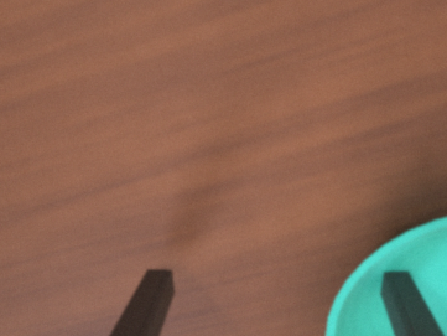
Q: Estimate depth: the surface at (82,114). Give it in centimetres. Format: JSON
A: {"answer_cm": 13.9}
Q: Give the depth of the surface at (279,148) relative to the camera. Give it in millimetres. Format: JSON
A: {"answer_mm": 134}
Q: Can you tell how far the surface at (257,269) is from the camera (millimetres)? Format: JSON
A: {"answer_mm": 155}
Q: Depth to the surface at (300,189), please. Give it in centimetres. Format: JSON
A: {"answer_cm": 13.9}
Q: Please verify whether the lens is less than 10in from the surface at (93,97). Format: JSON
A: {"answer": true}
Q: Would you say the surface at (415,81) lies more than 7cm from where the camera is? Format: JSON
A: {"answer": true}
